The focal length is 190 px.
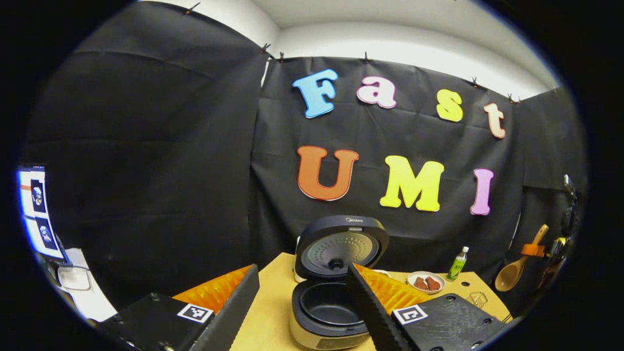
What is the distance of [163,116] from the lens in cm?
51.9

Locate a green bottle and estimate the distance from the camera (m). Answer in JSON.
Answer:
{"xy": [457, 262], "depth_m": 0.573}

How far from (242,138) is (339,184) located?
0.551m

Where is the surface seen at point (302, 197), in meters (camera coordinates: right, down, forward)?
(-0.047, 0.127, 0.950)

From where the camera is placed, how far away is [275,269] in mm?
668

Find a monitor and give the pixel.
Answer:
(35, 207)

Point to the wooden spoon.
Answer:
(516, 267)

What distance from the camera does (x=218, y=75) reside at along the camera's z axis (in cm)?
69.8

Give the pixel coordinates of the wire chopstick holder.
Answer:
(476, 298)

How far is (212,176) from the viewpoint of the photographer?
2.498ft

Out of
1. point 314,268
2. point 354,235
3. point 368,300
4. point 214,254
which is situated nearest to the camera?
point 368,300

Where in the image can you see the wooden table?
(270, 338)

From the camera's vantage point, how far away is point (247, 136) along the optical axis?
3.024 ft

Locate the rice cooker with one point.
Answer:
[328, 317]

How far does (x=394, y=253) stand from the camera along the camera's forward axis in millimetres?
852

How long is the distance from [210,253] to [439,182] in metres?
1.223

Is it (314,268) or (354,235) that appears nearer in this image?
(354,235)

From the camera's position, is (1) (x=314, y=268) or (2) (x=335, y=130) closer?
(1) (x=314, y=268)

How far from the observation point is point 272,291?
51.3cm

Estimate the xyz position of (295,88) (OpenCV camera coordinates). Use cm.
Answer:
(-9.5, -55.8, 97.2)

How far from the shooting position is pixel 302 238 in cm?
37.6

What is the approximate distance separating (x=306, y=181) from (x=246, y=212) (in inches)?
14.59

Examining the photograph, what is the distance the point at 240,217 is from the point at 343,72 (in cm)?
106.1
